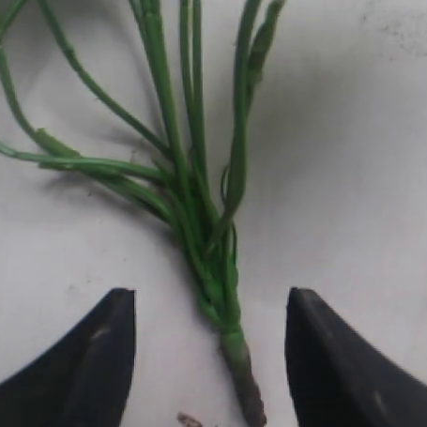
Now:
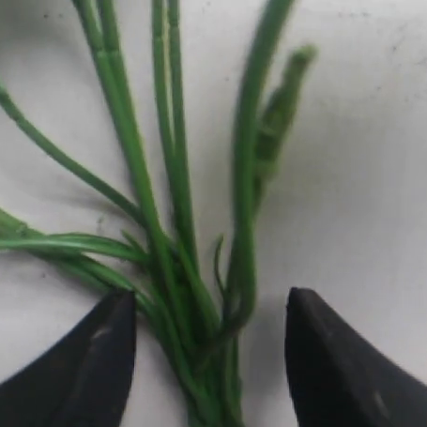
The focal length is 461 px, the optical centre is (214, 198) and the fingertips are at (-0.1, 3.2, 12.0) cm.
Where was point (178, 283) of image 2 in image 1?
[193, 196]
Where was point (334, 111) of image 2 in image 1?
[317, 64]
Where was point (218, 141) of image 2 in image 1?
[225, 91]
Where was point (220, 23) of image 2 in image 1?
out of view
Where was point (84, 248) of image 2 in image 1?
[122, 167]
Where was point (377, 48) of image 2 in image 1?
[351, 18]
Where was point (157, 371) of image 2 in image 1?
[175, 270]
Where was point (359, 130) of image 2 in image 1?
[335, 80]
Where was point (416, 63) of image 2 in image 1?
[380, 29]
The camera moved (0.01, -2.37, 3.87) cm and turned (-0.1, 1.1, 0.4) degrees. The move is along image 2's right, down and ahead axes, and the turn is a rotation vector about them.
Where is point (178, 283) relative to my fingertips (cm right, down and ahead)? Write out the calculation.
Same point in image 1: (193, 196)
Lens distortion: small
Without the rotation = (193, 196) rotated by (0.1, -1.1, -0.4) degrees = (184, 195)
Parallax in y = 195 - 283 = -88 px
Pixels from centre = 195 - 198 = -3 px
Depth = (focal length * move down - pixels from centre * move ahead) / parallax = (461 * (-2.37) - (-3) * 3.87) / (-88) = (-1092.57 - (-11.61)) / (-88) = -1080.96 / (-88) = 12.3 cm
Right of the camera = (x - centre x) * depth / focal length = (178 - 214) * 12.3 / 461 = -1.0 cm
Down from the camera = (y - centre y) * depth / focal length = (283 - 198) * 12.3 / 461 = 2.3 cm
Offset = (right, down, depth) - fingertips = (-1.0, 2.3, 12.3) - (-0.1, 3.2, 12.0) = (-0.9, -0.9, 0.3) cm
Would the fingertips close on that exact spot? maybe
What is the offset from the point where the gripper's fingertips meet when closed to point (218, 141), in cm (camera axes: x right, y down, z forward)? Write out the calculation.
Same point in image 1: (225, 91)
Lens distortion: small
Without the rotation = (225, 91) rotated by (0.1, -1.1, -0.4) degrees = (215, 90)
Parallax in y = 90 - 141 = -51 px
Pixels from centre = 90 - 198 = -108 px
Depth = (focal length * move down - pixels from centre * move ahead) / parallax = (461 * (-2.37) - (-108) * 3.87) / (-51) = (-1092.57 - (-417.96)) / (-51) = -674.61 / (-51) = 13.2 cm
Right of the camera = (x - centre x) * depth / focal length = (218 - 214) * 13.2 / 461 = 0.1 cm
Down from the camera = (y - centre y) * depth / focal length = (141 - 198) * 13.2 / 461 = -1.6 cm
Offset = (right, down, depth) - fingertips = (0.1, -1.6, 13.2) - (-0.1, 3.2, 12.0) = (0.2, -4.8, 1.2) cm
Would the fingertips close on that exact spot? no
